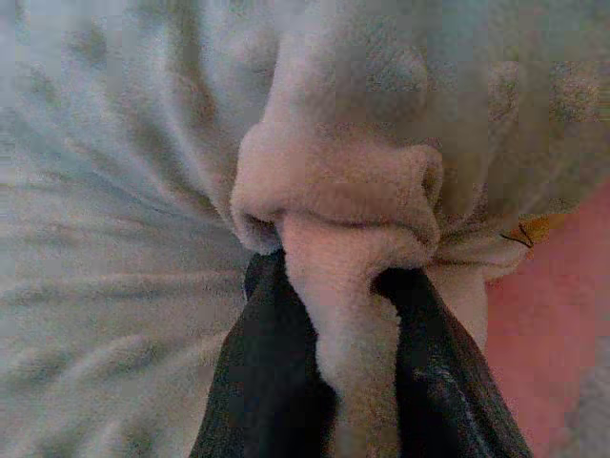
* **depth reading for the spot at <272, 37>:** 0.07 metres
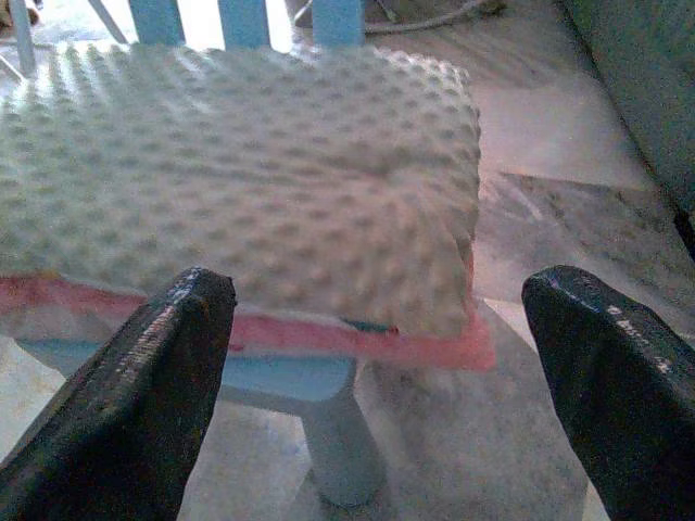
* **depth reading for the spot at <164, 317>:** 0.07 metres
